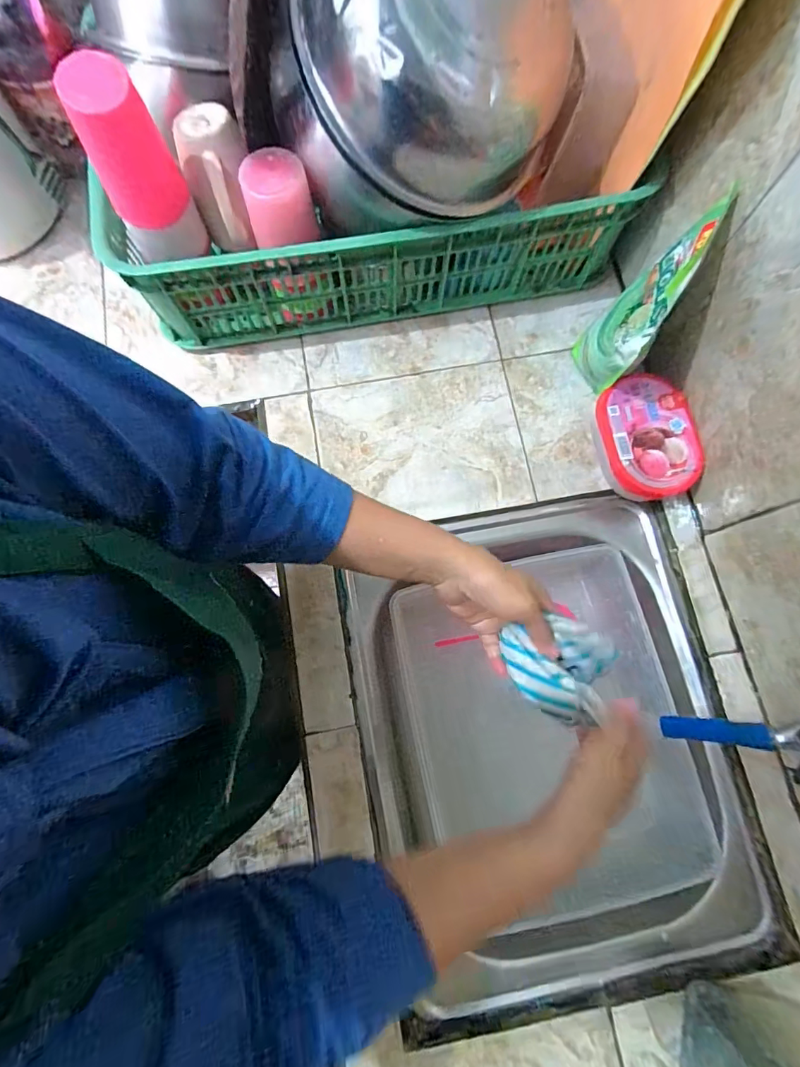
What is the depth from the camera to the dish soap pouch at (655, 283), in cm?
50.2
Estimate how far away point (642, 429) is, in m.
0.517
